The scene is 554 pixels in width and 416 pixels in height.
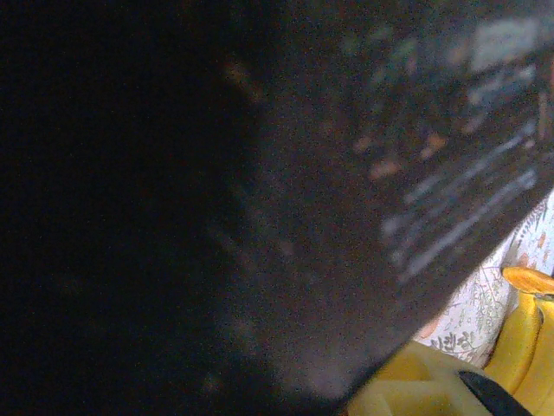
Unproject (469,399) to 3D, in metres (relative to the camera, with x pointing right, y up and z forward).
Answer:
(0.031, -0.031, 0.054)

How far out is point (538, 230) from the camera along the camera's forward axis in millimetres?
346

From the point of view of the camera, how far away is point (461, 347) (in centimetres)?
27.9

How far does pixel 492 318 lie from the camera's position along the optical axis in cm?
31.4

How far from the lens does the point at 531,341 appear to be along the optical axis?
309mm

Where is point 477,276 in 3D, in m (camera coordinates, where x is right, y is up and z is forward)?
(0.157, -0.054, 0.267)

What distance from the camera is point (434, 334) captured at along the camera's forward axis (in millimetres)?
240

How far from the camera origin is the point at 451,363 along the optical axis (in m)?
0.065

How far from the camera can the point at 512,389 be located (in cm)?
29.7

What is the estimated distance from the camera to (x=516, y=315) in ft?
1.062

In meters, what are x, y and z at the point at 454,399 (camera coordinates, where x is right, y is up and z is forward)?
(0.029, -0.031, 0.055)

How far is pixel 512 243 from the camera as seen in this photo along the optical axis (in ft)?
0.992
